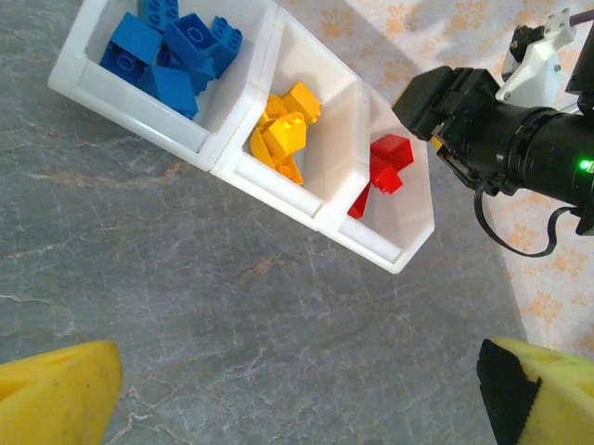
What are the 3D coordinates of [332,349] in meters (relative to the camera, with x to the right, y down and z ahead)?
(0.038, 0.121, 0.348)

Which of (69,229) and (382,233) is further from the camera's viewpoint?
(382,233)

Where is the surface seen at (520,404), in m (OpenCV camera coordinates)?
(0.048, 0.039, 0.077)

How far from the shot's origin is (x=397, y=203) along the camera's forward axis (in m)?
0.44

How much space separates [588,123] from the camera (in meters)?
0.23

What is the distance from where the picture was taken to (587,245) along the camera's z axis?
2.117 feet

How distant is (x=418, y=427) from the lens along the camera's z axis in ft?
1.26

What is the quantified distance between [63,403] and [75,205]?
20.4cm

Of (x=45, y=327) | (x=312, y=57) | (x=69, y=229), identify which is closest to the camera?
(x=45, y=327)

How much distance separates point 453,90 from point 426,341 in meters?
0.30

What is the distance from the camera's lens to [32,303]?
0.21m

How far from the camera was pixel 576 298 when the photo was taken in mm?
639

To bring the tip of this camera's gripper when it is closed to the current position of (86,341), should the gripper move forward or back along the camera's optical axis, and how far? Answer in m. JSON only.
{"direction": "forward", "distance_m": 0.128}

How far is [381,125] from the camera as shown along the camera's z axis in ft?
1.43

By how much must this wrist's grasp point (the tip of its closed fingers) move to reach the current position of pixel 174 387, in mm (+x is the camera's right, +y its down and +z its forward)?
(-81, 76, 152)

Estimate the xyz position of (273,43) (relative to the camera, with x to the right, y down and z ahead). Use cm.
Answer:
(-1.7, -15.9, 32.0)

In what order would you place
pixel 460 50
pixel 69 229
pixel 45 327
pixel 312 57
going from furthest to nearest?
pixel 460 50 > pixel 312 57 > pixel 69 229 > pixel 45 327

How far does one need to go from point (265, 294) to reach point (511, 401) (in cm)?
25.2

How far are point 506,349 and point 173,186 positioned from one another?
0.27m

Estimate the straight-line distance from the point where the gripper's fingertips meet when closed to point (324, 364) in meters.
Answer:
0.26

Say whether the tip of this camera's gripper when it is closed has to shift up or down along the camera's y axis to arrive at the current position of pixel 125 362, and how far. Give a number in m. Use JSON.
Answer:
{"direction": "down", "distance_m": 0.055}

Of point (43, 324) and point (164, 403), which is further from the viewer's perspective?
point (164, 403)

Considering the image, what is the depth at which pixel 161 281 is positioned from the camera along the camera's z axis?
26.5 centimetres

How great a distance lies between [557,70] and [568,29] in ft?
0.10

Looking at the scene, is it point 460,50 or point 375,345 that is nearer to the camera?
point 375,345

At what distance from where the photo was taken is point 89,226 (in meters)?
0.25

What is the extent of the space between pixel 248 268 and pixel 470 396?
0.36m
